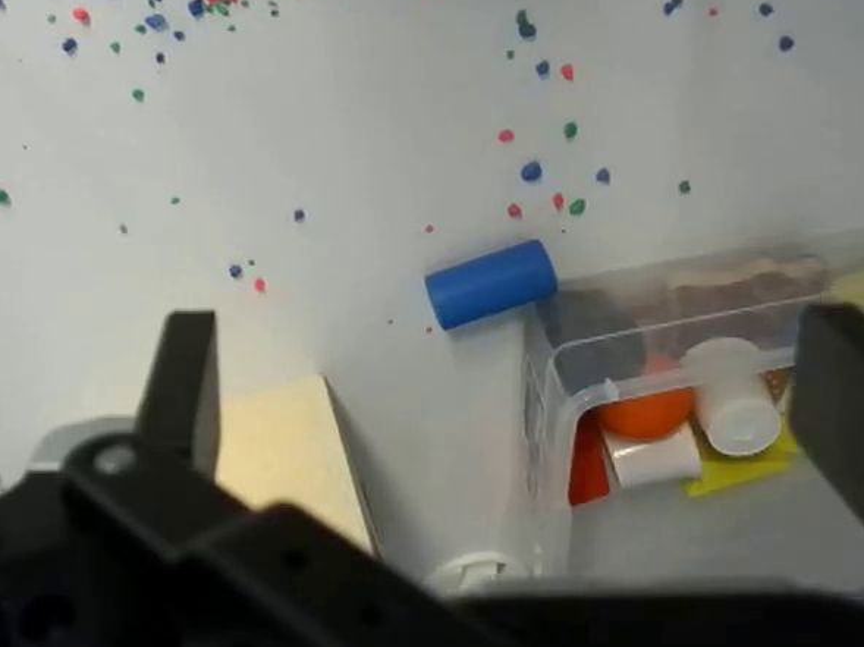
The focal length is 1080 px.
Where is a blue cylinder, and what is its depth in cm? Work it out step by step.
Position in the image: (492, 285)
Edges: (432, 304), (551, 264)
Size in the image = √((551 - 432)² + (304 - 264)²) = 126 px
Actual size ≈ 6.4 cm
Depth = focal length · actual size / size in the image = 1080 · 6.4 / 126 = 54.9 cm
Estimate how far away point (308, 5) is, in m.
0.469
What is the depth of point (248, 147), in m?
0.501
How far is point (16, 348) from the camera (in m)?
0.539
